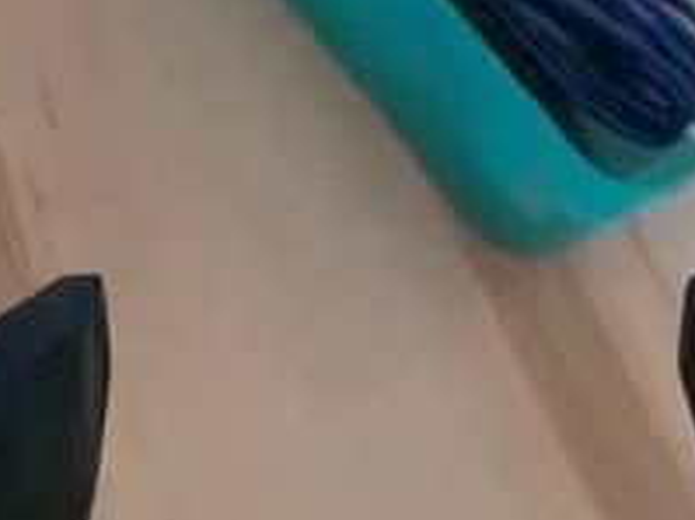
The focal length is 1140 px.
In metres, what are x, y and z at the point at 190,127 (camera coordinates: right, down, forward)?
(-0.042, -0.036, 0.302)

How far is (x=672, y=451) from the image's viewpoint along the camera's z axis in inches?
11.85

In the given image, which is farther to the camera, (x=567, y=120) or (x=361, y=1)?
(x=567, y=120)

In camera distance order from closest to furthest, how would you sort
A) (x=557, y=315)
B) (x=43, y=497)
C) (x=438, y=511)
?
(x=43, y=497) < (x=438, y=511) < (x=557, y=315)

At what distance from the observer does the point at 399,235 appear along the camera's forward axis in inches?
11.99

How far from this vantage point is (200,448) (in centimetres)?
27.3

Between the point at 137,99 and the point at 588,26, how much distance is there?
0.403 feet

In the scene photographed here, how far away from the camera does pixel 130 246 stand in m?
0.286

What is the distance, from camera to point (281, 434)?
0.278 meters

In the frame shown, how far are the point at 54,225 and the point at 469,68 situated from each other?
110mm

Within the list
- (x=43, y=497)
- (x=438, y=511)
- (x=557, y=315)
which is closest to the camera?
(x=43, y=497)

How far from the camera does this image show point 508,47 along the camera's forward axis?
314 millimetres

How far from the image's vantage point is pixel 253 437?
277 millimetres

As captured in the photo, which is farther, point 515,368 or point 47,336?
point 515,368

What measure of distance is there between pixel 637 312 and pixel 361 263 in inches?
3.03

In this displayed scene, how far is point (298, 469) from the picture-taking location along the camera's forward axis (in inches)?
10.90

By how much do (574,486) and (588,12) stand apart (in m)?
0.122

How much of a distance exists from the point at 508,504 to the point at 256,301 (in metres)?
0.079

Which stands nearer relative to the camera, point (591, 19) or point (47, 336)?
point (47, 336)

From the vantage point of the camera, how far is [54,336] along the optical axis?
8.7 centimetres

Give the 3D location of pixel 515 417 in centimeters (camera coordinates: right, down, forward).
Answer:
(4.2, 3.9, 29.4)

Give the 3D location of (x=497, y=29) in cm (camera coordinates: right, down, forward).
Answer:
(4.2, -6.4, 31.2)
